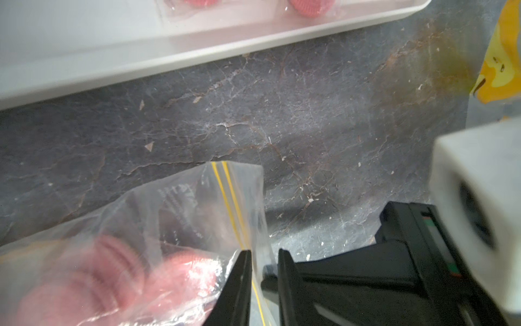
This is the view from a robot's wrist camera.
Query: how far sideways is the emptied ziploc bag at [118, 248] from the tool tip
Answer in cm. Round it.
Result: Best guess: 9 cm to the left.
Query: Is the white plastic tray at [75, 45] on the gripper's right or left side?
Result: Left!
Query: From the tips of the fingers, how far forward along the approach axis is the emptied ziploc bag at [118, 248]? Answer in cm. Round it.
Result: 1 cm or so.
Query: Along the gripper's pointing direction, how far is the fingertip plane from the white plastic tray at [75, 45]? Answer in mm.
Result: The white plastic tray at [75, 45] is 48 mm ahead.
